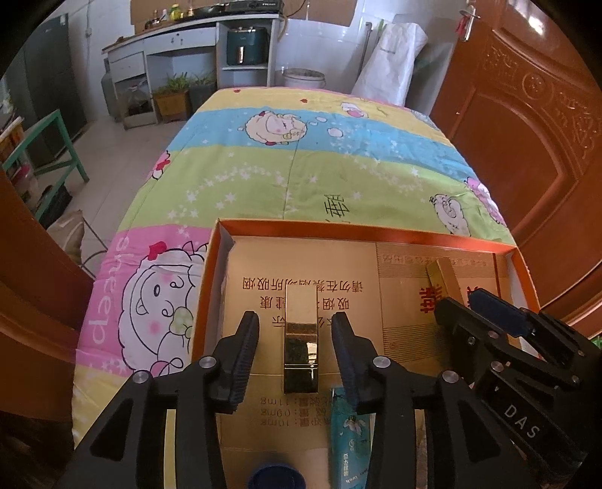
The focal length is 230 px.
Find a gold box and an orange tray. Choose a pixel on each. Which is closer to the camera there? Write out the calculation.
Gold box: pixel (301, 333), depth: about 11.6 cm
Orange tray: pixel (361, 228), depth: about 15.3 cm
Depths: 11.6 < 15.3
Closer to the camera: gold box
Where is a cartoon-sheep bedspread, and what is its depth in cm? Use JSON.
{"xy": [301, 169], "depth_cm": 22.9}
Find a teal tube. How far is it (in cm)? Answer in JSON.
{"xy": [348, 436], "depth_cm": 9.5}
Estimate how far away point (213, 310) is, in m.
0.127
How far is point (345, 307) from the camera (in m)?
0.143
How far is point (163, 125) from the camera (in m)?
1.245
